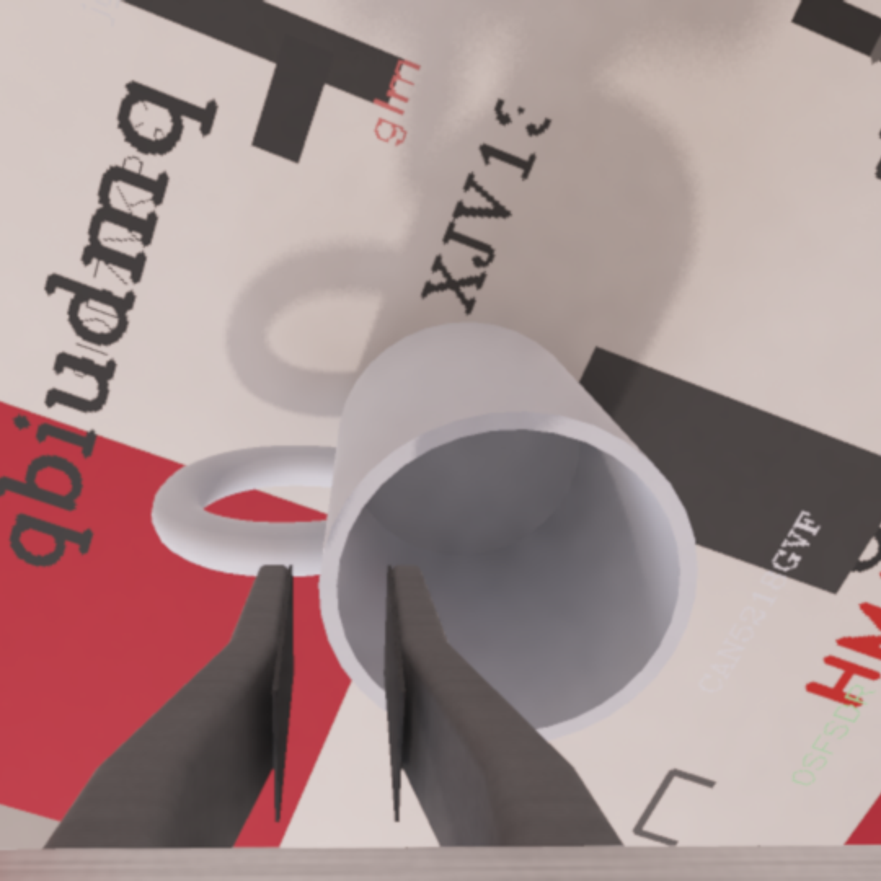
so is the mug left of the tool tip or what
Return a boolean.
False
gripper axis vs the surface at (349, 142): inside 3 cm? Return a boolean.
False
